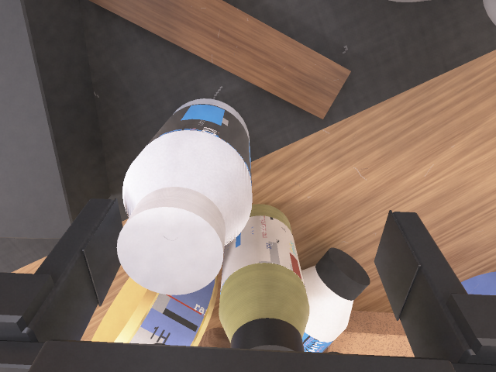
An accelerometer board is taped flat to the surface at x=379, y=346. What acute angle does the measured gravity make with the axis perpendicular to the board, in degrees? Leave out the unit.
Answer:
0
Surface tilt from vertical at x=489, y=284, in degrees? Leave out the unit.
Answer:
0
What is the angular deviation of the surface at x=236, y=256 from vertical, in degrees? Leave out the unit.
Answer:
0
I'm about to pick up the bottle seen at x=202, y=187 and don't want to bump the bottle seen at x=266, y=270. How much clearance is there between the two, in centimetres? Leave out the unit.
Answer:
2.3
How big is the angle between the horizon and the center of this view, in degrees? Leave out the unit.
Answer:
66
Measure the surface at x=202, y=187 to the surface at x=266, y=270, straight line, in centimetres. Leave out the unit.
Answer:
6.5
